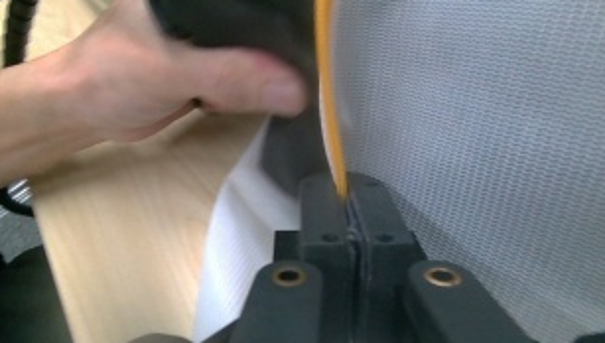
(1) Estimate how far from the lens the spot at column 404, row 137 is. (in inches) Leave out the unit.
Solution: 4.3
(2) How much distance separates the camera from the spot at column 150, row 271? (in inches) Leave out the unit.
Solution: 7.9
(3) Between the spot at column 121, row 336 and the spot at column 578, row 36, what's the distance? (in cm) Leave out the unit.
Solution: 19.5
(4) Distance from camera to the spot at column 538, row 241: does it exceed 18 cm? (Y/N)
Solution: N
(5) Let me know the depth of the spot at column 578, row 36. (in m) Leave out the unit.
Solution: 0.093
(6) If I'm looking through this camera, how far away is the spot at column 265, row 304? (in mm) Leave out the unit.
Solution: 61
